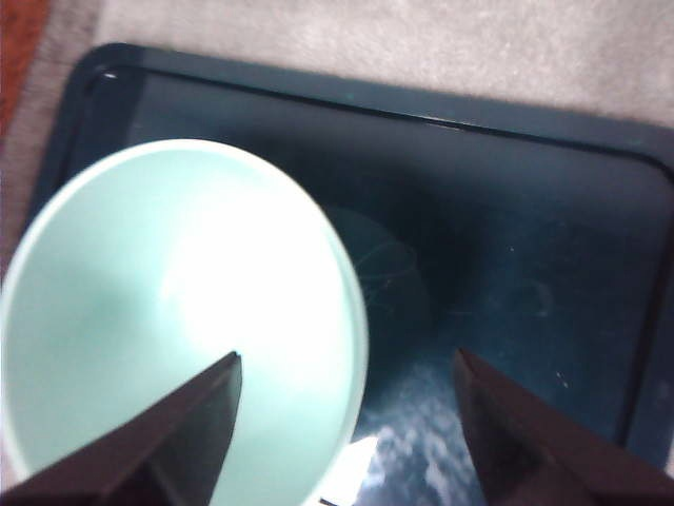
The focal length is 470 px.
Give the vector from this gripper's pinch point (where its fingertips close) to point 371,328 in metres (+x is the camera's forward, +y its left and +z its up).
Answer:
(0.051, -0.009, 0.001)

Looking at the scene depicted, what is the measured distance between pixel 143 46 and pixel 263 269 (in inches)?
4.62

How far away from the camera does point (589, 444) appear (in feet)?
0.25

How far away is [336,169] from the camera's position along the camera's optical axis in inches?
7.27

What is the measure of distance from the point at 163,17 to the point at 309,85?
0.09 m

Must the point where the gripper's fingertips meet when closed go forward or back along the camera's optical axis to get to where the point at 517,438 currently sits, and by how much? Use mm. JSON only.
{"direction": "back", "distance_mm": 38}

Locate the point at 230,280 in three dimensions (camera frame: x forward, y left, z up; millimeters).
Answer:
(188, 46, -12)

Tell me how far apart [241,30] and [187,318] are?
0.12 meters

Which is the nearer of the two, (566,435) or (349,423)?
(566,435)

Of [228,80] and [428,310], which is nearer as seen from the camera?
[428,310]

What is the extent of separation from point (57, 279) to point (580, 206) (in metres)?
0.18

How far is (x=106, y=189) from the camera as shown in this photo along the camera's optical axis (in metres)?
0.16

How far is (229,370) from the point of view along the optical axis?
11.1 cm

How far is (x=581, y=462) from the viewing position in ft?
0.24

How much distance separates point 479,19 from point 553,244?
88 millimetres

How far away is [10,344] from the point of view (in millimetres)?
152

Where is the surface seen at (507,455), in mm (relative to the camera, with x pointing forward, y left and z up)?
(90, -30, -38)

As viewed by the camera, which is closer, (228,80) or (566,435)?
(566,435)

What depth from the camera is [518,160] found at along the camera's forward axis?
16.5 centimetres

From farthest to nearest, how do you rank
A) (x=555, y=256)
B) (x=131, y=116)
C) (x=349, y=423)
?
1. (x=131, y=116)
2. (x=555, y=256)
3. (x=349, y=423)

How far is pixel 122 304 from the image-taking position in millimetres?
181

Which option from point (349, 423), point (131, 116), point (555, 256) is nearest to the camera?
point (349, 423)

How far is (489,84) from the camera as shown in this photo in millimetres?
173

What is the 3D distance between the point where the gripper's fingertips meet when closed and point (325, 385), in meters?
0.05

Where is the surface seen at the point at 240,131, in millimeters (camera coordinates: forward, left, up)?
(198, 44, 50)

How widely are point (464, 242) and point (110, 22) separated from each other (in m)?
0.20

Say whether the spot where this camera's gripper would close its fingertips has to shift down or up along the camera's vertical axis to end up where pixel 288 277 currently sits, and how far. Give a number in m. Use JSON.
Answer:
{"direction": "up", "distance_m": 0.020}
